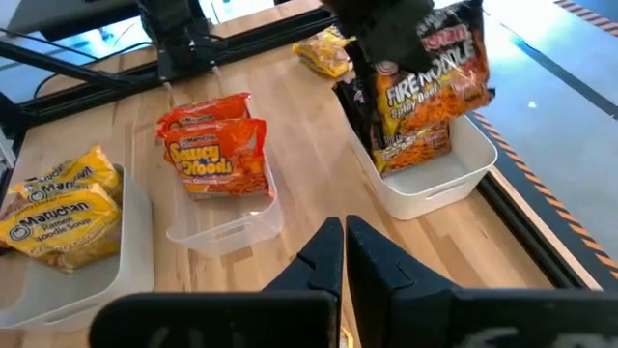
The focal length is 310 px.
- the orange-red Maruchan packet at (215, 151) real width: 0.13 m.
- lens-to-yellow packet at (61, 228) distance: 0.40 m.
